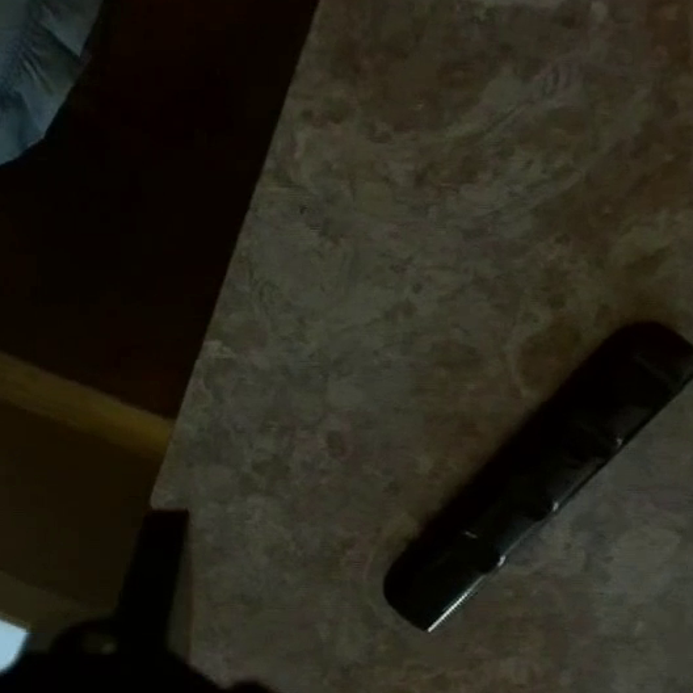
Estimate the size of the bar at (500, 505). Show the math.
True size ≈ 22.4 cm
Edge pixels: (394, 609), (676, 333)
Size in the image = √((676 − 394)² + (609 − 333)²) = 395 px
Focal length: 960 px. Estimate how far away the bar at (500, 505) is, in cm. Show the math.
Depth = focal length × true size / size in the image = 960 × 22.4 / 395 = 54.4 cm
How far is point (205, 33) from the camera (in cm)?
101.7
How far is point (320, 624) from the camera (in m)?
0.616
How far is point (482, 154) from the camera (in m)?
0.494
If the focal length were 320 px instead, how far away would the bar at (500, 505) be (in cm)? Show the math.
Depth = focal length × true size / size in the image = 320 × 22.4 / 395 = 18.1 cm
